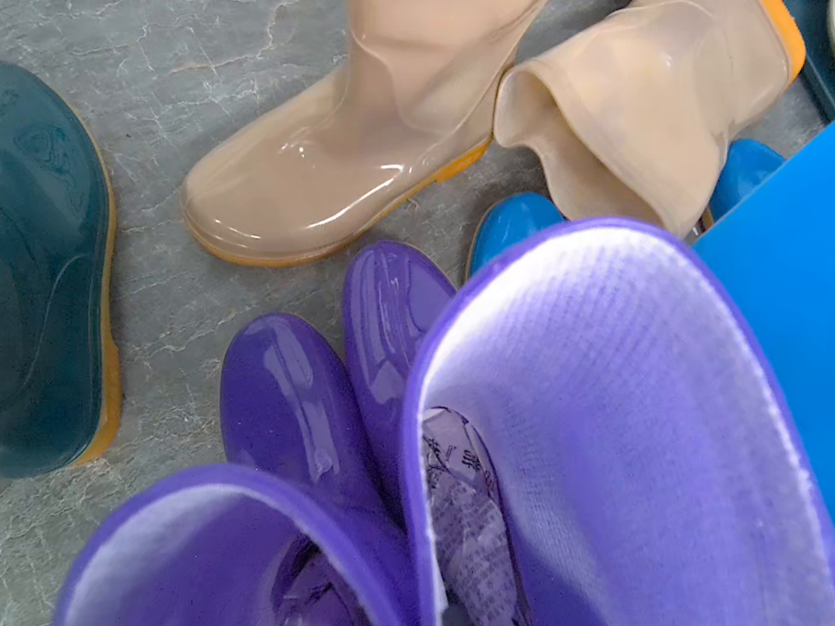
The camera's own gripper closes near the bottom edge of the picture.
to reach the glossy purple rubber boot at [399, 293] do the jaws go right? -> no
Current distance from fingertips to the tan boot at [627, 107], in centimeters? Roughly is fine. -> 34 centimeters
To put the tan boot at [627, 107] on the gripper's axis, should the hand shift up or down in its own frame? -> up
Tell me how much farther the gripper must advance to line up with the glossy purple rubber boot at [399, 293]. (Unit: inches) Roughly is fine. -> 9 inches
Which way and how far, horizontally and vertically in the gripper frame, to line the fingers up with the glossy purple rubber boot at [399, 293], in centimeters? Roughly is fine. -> left: 1 centimeter / down: 4 centimeters
